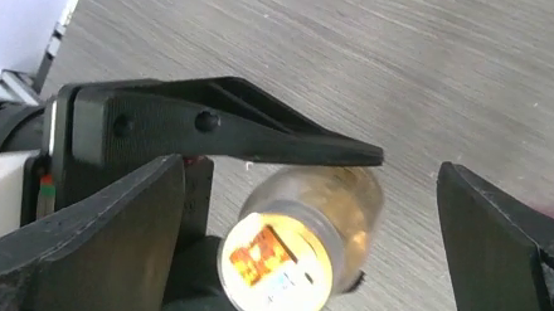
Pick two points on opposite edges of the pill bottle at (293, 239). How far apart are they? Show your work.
Real size ≈ 4.5 cm
Endpoints: (236, 223), (364, 261)
Size in pixels = √((364 - 236)² + (261 - 223)²) = 134 px
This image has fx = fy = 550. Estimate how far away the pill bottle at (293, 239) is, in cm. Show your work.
Distance = focal length × real size / size in pixels = 550 × 4.5 / 134 = 18.5 cm
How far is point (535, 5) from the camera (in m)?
0.363
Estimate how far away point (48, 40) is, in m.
0.683
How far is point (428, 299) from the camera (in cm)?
38.3
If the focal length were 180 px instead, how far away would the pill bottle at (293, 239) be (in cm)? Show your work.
Distance = focal length × real size / size in pixels = 180 × 4.5 / 134 = 6.0 cm
